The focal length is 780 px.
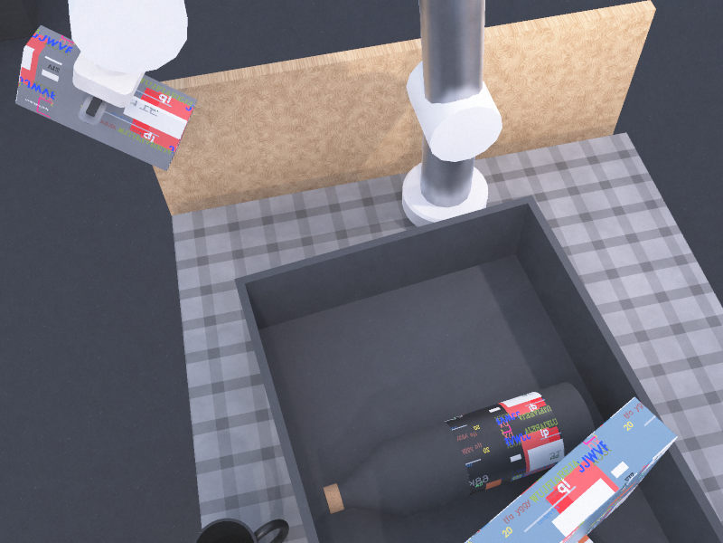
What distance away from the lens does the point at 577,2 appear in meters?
2.63

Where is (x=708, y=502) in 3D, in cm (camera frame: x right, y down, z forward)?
(35.3, 23.5, 79.1)

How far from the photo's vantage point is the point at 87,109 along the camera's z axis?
0.78 meters

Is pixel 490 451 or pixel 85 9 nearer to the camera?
pixel 85 9

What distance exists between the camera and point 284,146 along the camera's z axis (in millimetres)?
1166

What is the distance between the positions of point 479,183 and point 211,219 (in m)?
0.40

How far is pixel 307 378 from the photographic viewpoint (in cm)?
100.9

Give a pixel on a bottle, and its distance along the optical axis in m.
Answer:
[466,453], 0.858 m

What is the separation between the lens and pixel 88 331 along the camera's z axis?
1981 mm

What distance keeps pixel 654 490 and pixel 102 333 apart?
4.859ft

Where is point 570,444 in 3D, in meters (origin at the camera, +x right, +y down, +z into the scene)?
(0.236, 0.196, 0.877)

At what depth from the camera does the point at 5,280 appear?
2.08 meters

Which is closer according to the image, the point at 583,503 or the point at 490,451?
the point at 583,503

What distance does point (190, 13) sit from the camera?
2662mm

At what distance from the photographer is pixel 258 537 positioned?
81.0cm

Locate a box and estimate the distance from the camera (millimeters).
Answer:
(120, 128), 860 millimeters

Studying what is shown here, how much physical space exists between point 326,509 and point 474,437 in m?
0.20

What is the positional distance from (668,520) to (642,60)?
1.94 meters
